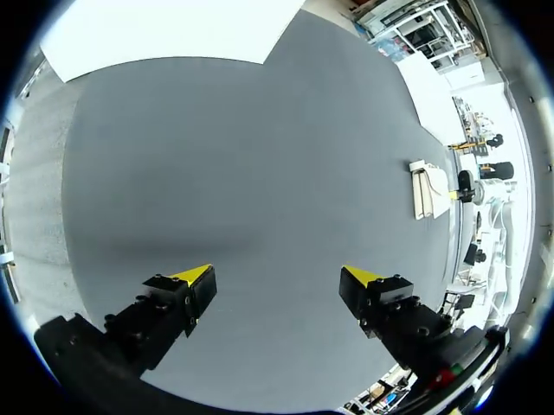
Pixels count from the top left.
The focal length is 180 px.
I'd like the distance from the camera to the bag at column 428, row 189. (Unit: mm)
372mm
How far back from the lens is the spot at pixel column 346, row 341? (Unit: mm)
286mm
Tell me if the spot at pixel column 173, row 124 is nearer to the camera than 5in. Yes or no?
no
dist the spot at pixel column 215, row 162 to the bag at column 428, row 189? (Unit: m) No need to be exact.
0.52m
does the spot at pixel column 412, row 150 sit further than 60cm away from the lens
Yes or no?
no
